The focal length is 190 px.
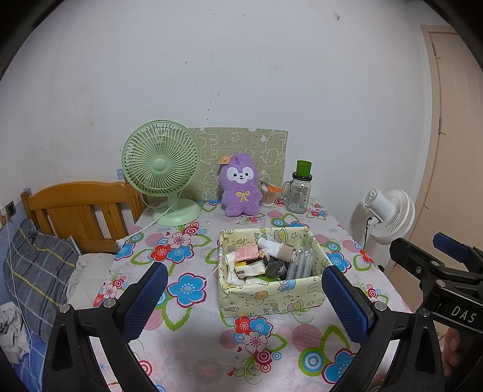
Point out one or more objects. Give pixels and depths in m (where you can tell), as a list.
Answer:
- wooden headboard [81, 211]
- glass jar [299, 196]
- purple plush bunny [241, 187]: 0.607 m
- yellow-green box [271, 297]: 0.266 m
- green desk fan [162, 169]: 0.430 m
- patterned green board [241, 149]: 0.664 m

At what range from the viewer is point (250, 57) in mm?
499

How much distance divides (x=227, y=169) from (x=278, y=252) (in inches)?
14.96

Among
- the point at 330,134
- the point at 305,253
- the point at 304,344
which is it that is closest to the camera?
the point at 304,344

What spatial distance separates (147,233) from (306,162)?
56.7 centimetres

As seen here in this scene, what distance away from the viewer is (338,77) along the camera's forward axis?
1.813 ft

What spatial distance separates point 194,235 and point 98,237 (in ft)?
1.979

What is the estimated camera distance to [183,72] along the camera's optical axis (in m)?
0.493

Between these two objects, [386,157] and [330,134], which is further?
[386,157]

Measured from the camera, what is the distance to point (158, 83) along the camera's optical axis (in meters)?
0.496

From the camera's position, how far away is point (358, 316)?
6.1 cm

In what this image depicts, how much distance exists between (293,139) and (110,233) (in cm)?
90.3

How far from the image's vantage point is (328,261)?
0.980 ft

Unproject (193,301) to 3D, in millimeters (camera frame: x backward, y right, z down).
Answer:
(-326, -98, 179)

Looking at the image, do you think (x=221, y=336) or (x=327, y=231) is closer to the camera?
(x=221, y=336)

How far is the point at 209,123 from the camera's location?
604mm

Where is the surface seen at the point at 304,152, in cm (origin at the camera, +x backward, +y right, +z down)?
(-70.2, 24.9, -23.5)

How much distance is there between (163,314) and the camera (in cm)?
28.8
